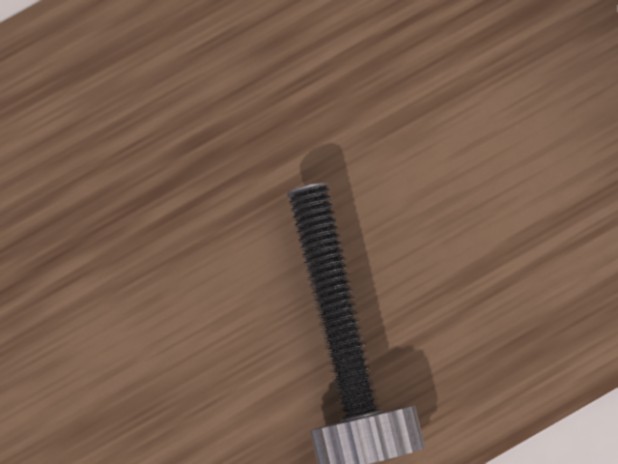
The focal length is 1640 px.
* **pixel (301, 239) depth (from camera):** 58.5 centimetres
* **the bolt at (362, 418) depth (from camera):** 57.2 centimetres
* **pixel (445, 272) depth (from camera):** 60.4 centimetres
